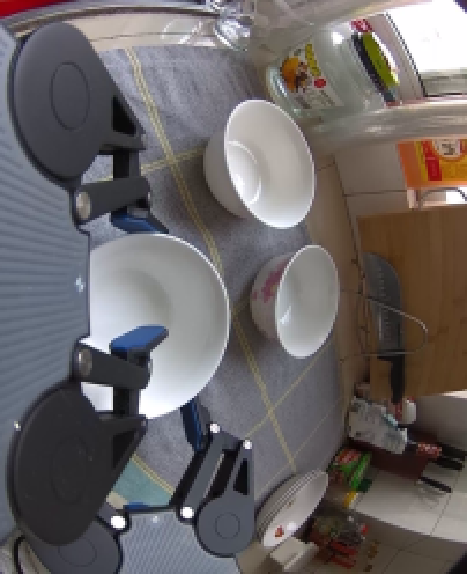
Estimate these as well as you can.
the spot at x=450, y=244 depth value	25.0 cm
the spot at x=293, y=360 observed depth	32.1 cm
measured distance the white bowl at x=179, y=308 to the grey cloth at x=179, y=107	16.7 cm
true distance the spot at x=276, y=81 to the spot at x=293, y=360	34.7 cm
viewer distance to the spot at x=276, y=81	24.8 cm
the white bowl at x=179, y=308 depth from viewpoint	17.5 cm
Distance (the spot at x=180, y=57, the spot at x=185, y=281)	21.3 cm
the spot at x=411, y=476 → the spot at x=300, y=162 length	73.6 cm
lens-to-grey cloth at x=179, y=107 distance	18.9 cm
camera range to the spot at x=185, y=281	16.6 cm
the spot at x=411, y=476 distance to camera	40.9 cm
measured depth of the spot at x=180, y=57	18.2 cm
